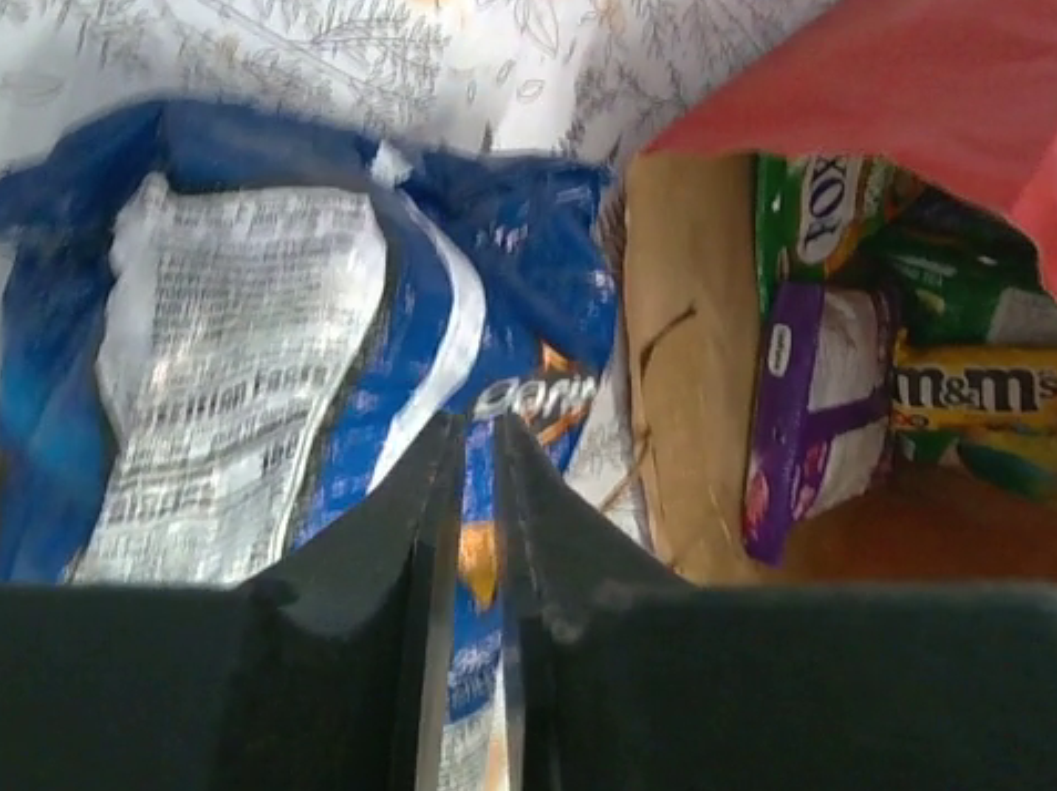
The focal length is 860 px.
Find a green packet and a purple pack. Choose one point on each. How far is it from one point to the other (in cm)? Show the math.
Green packet: at (969, 295), depth ≈ 44.2 cm
Purple pack: at (827, 342), depth ≈ 41.0 cm
Offset across the image ≈ 9.0 cm
Depth offset = 44.2 − 41.0 = 3.2 cm
Straight-line distance = √(offset across the image² + depth offset²) = √(9.0² + 3.2²) = 9.6 cm
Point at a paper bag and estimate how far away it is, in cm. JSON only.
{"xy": [1004, 69], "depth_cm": 27.6}
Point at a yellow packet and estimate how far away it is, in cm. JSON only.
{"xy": [949, 386], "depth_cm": 44.3}
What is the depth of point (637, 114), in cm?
32.1
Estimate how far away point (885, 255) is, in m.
0.464
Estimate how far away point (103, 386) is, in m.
0.156
